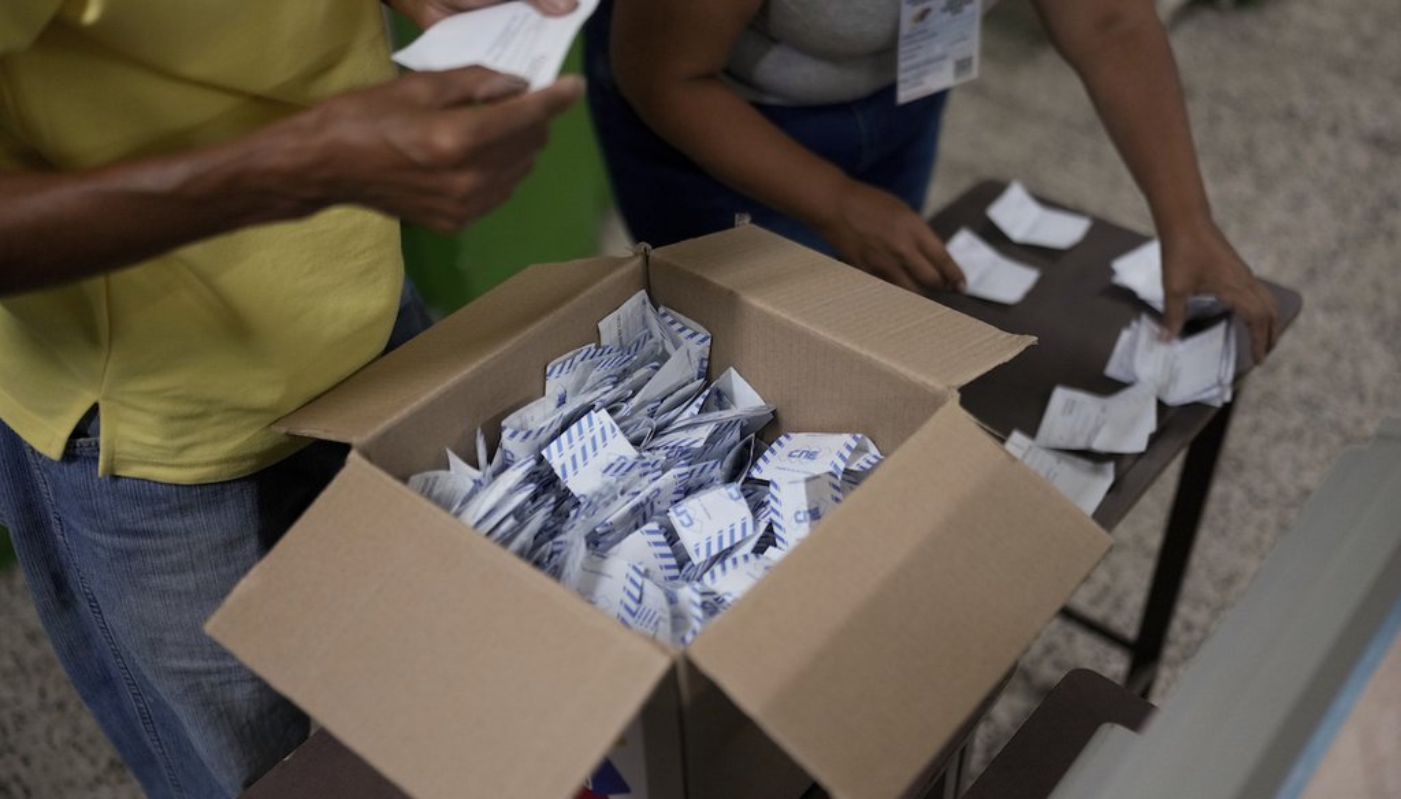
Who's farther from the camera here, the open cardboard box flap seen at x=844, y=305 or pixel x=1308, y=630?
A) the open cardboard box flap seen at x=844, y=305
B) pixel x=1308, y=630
A
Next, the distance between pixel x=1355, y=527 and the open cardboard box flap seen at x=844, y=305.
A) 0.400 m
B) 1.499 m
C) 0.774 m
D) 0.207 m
A
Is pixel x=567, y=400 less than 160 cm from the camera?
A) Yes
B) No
A
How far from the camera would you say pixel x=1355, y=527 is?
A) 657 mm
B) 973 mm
B
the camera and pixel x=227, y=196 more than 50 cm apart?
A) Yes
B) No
A
